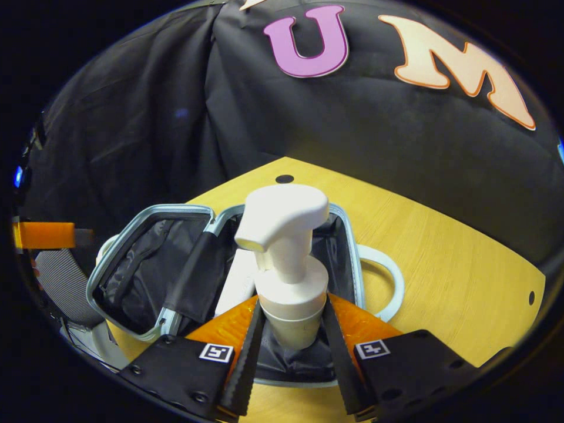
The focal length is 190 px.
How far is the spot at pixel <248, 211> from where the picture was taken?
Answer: around 8.0 centimetres
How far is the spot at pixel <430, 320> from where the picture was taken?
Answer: around 17.7 centimetres
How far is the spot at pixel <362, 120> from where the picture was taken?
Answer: around 38.6 centimetres
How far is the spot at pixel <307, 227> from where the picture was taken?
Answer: around 7.9 centimetres
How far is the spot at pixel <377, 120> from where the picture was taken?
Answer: around 35.8 centimetres
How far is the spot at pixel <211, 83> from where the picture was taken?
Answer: around 64.4 centimetres
